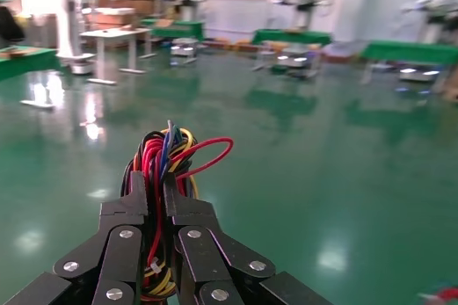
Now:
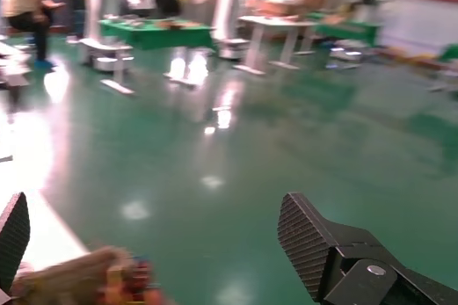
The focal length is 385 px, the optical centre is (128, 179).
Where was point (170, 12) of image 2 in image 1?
[14, 39]
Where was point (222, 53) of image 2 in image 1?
[74, 69]
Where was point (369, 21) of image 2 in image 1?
[193, 19]
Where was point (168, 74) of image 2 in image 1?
[25, 100]
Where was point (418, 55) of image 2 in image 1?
[237, 42]
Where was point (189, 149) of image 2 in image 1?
[65, 171]
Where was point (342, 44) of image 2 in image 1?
[178, 42]
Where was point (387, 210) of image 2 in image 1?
[243, 182]
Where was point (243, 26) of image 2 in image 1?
[86, 42]
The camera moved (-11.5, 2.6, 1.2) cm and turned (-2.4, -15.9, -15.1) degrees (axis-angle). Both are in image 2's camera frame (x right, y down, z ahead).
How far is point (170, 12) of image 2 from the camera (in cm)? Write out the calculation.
In image 1: (14, 39)
Lens distortion: small
Without the rotation = (14, 39) rotated by (2.4, 15.9, 15.1) degrees = (163, 14)
Parallax in x = 163 − 170 = -7 px, too small to triangulate
Depth ≈ 574.6 cm
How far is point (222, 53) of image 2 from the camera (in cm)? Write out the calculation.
In image 1: (74, 69)
Lens distortion: small
Without the rotation = (74, 69) rotated by (2.4, 15.9, 15.1) degrees = (214, 54)
Parallax in x = 214 − 222 = -8 px, too small to triangulate
Depth ≈ 513.6 cm
